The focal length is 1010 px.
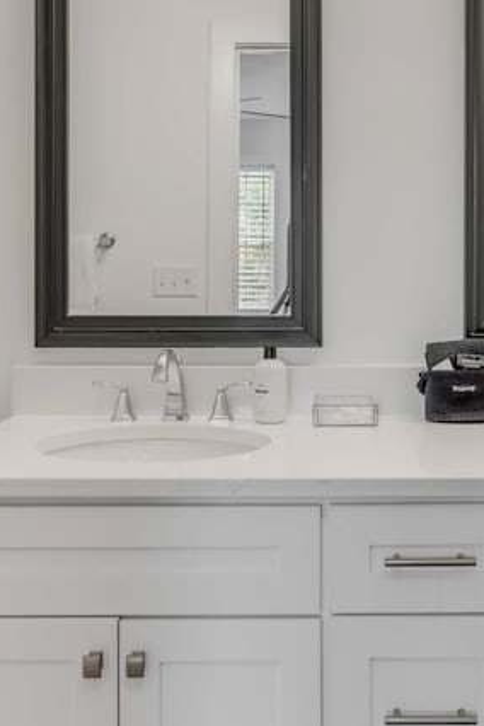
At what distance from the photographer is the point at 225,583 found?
5.34ft

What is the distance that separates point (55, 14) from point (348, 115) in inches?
25.2

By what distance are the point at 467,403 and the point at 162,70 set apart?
3.01 ft

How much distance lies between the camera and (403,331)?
6.90 feet

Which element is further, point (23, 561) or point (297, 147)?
point (297, 147)

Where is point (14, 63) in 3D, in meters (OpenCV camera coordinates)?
(-0.48, -0.63, 2.12)

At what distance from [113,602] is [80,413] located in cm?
60

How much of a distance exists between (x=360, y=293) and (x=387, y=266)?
0.08 m

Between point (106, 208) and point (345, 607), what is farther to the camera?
point (106, 208)

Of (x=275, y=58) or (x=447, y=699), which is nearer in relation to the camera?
(x=447, y=699)

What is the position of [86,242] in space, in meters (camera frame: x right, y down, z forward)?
(-0.32, -0.25, 2.13)

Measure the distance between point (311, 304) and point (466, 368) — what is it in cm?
35

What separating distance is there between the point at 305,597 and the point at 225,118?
0.98 meters

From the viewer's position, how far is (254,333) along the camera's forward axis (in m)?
2.11

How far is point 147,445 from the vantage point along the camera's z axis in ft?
6.77

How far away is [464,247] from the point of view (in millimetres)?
2052

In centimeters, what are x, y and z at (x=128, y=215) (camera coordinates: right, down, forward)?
(-23, -31, 211)

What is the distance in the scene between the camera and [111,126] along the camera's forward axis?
209 cm

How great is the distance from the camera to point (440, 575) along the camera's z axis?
5.21 feet

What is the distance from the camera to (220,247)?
6.89 feet

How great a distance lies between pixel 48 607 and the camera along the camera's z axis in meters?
1.67
